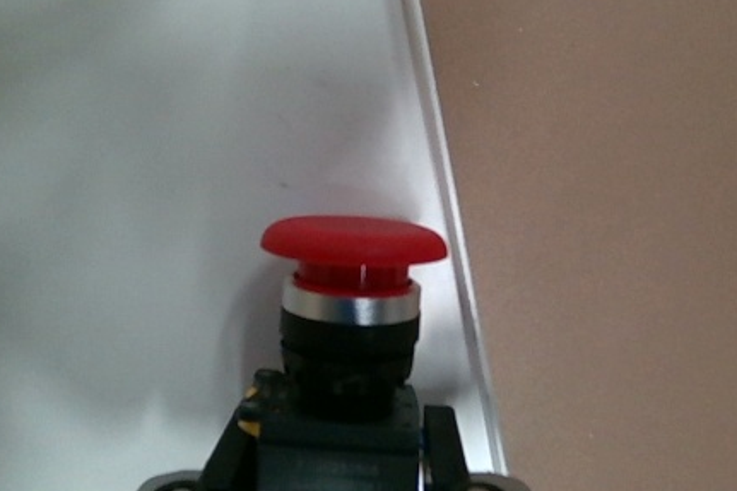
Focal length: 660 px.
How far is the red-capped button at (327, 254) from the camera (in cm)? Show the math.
True size ≈ 3.5 cm
Endpoints: (266, 251), (435, 260)
Size in the image = √((435 − 266)² + (260 − 251)²) = 169 px
Distance from the camera = focal length × true size ÷ size in the image = 660 × 3.5 ÷ 169 = 13.7 cm
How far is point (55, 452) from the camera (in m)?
0.16
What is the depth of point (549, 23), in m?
0.30
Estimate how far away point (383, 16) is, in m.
0.16
